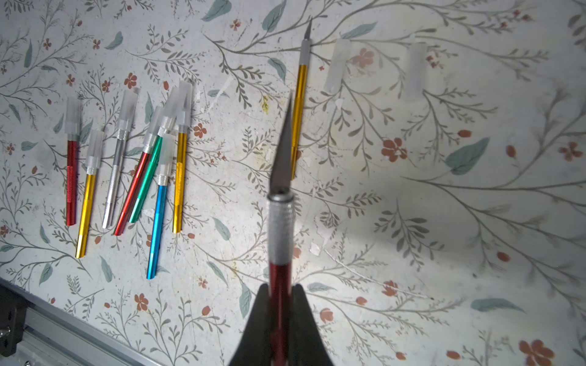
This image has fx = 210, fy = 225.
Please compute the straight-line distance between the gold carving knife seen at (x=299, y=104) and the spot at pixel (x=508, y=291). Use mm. 203 mm
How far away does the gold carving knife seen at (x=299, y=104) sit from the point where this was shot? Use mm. 178 mm
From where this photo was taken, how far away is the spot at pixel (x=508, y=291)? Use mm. 147 mm
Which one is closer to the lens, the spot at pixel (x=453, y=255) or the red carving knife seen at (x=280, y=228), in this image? the red carving knife seen at (x=280, y=228)
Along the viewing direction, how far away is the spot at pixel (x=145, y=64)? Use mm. 224 mm
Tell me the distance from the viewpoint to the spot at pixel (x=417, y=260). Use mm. 161 mm
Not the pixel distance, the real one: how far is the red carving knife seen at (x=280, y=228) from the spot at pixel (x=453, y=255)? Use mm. 155 mm
